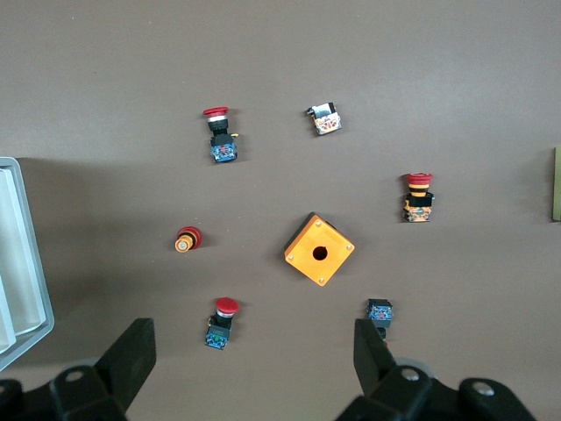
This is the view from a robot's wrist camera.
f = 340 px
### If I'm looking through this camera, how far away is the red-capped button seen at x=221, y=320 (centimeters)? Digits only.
54.2

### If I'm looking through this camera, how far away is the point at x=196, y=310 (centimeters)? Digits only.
56.6

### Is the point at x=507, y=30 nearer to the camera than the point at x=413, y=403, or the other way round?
point at x=413, y=403

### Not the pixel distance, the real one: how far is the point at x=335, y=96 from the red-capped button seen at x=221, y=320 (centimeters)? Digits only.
39.1

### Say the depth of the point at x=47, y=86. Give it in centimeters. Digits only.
49.4

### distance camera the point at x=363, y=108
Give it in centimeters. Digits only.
51.5

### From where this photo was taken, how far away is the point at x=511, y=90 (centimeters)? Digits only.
51.8

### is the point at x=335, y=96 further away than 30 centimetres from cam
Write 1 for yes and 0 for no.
1

